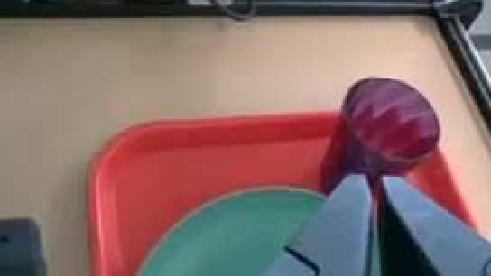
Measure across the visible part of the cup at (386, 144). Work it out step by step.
True span ~ 8.2 cm
Edge pixels: (336, 127), (424, 158)
Apparent span = sqrt((424 - 336)**2 + (158 - 127)**2) = 93 px
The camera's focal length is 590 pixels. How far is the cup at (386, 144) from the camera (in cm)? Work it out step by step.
Depth = focal length * true span / apparent span = 590 * 8.2 / 93 = 52.0 cm
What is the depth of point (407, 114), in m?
0.533
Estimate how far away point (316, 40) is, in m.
0.696
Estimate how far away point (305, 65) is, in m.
0.667
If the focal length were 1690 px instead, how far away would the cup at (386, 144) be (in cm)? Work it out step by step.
Depth = focal length * true span / apparent span = 1690 * 8.2 / 93 = 149.0 cm
